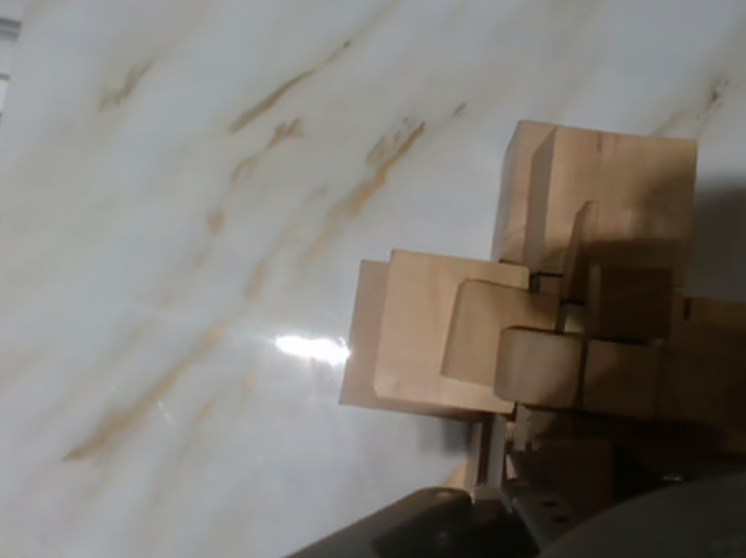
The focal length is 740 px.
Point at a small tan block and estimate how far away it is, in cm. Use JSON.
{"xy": [496, 306], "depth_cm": 22.0}
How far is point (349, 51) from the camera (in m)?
0.360
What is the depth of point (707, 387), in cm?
20.5
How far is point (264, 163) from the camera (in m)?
0.357
